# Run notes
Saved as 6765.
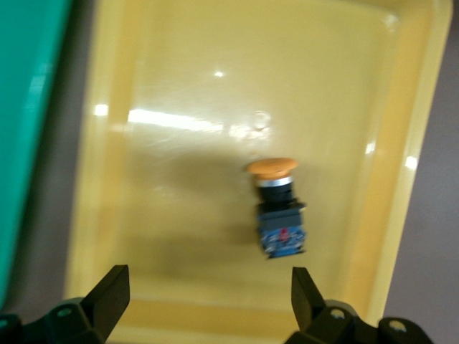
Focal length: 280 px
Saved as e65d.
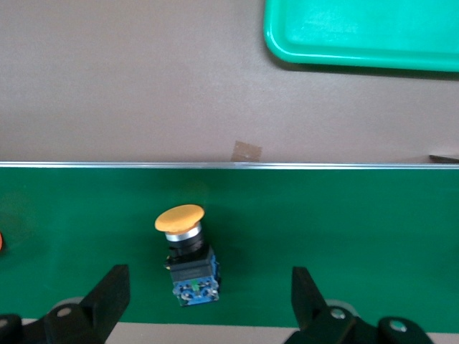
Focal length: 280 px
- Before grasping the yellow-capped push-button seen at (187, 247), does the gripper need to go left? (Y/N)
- Y
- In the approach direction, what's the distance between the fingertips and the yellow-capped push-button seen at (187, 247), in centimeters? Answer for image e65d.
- 4.0 centimeters
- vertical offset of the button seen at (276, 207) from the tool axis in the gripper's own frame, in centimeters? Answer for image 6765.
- up 2.4 centimeters
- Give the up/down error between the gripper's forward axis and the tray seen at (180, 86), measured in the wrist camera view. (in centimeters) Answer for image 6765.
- up 12.4 centimeters
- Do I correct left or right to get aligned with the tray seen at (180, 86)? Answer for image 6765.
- left
